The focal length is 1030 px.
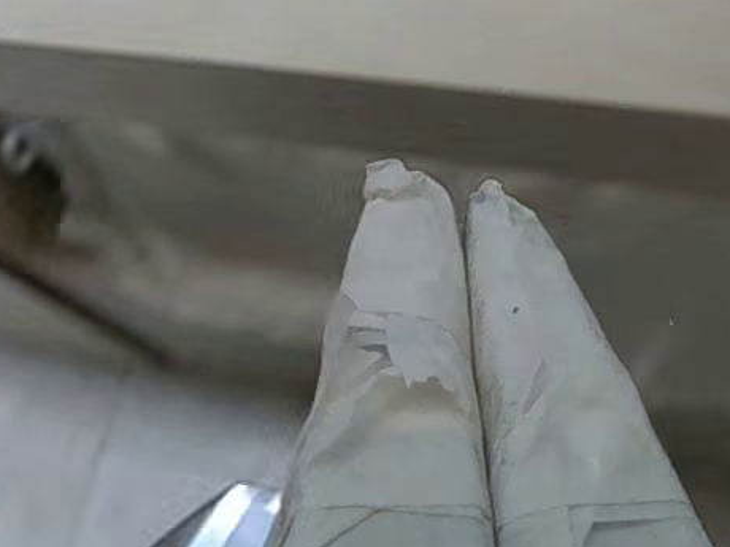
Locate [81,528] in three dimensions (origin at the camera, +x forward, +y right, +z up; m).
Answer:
(1.341, -0.369, -0.334)

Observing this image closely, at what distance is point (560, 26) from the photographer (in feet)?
1.351

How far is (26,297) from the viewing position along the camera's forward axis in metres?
1.050

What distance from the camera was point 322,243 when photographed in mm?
882

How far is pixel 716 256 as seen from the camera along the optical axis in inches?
28.25

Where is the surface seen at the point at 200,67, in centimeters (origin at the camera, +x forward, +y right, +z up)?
(45.5, -7.2, 9.0)

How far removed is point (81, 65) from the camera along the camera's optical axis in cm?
48.5

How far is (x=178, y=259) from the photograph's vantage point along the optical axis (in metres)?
0.956

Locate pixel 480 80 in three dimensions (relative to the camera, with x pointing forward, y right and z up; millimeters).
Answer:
(412, 46, 77)

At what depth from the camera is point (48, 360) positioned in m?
1.426

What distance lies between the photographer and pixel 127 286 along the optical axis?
98.2 cm

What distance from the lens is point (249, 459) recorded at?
1.304m
